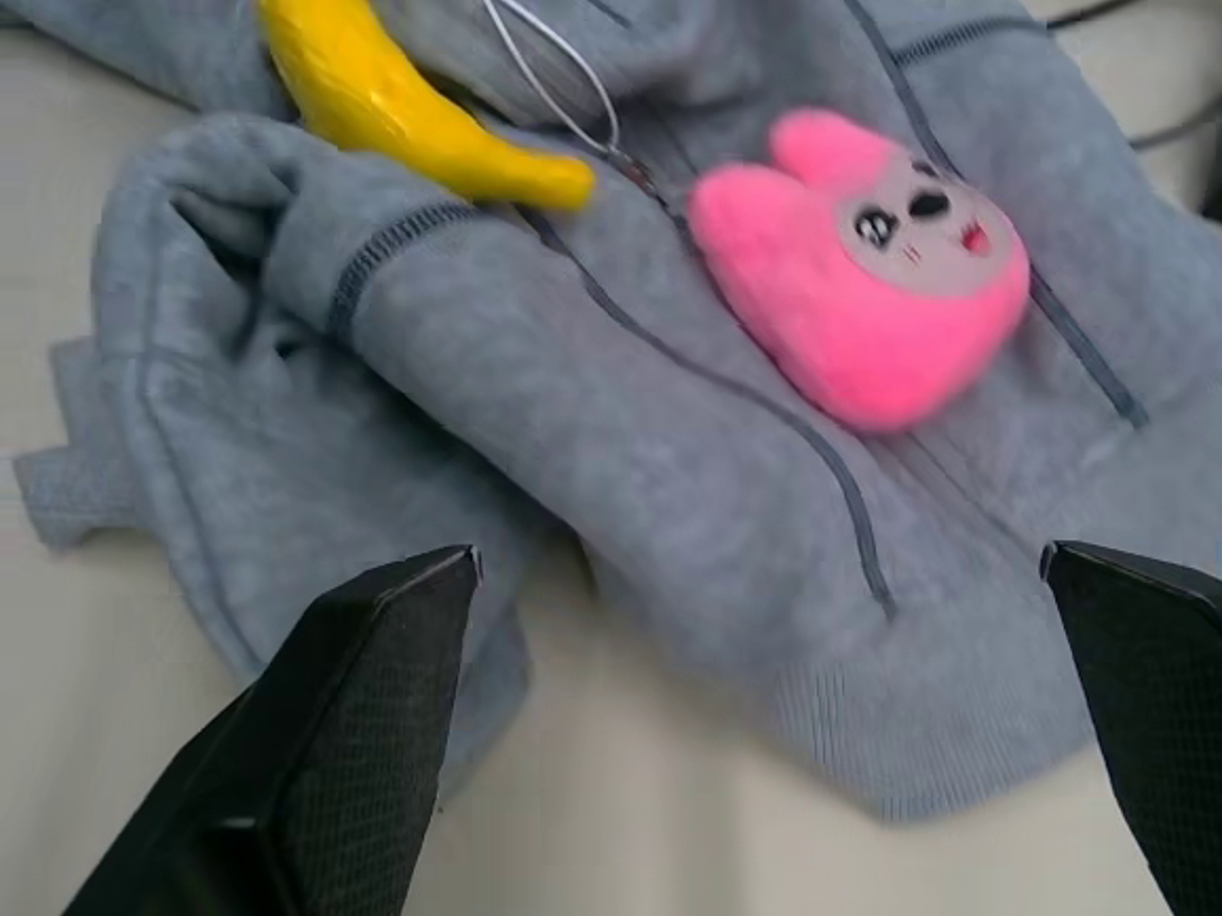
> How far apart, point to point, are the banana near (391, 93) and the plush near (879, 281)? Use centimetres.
About 13.6 cm, straight-line.
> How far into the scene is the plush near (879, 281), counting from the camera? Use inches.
About 8.6 in.
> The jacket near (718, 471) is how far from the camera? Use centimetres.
The jacket near (718, 471) sits about 18.0 cm away.
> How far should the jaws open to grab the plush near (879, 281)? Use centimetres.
About 9.2 cm, judging by the image.
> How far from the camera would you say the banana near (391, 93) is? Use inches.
Somewhere near 8.4 in.
